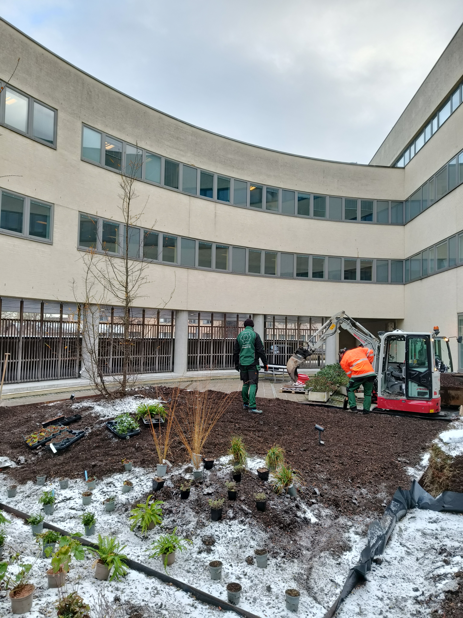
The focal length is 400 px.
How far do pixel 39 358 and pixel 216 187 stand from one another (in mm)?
10215

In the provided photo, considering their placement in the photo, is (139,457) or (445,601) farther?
(139,457)

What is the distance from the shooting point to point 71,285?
1313 centimetres

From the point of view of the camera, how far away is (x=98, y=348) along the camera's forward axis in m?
14.4

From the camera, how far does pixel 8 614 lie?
288cm

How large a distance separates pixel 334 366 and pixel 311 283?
7.46 metres

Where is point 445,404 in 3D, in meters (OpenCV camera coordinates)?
(5.96, 2.65, 11.13)

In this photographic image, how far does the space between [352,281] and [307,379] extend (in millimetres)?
7765

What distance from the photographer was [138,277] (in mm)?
12789

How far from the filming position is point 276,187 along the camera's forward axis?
1945cm

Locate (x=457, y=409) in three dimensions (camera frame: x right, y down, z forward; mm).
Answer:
(6263, 2772, 11117)

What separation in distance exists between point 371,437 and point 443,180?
13.4m

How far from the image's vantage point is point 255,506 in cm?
431

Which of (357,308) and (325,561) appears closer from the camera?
(325,561)

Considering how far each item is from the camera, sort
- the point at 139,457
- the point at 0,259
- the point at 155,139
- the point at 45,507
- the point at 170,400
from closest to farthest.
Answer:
the point at 45,507
the point at 139,457
the point at 170,400
the point at 0,259
the point at 155,139

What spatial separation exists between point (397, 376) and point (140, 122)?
12.9 metres

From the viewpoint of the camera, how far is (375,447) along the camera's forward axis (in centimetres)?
695

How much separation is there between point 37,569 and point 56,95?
13.6 metres

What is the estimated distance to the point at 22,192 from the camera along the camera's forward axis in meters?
11.9

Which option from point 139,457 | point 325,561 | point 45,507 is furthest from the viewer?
point 139,457

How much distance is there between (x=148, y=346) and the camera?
1608cm

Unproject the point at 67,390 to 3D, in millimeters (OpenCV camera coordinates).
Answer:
(-5175, 2574, 12641)

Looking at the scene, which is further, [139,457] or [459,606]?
[139,457]
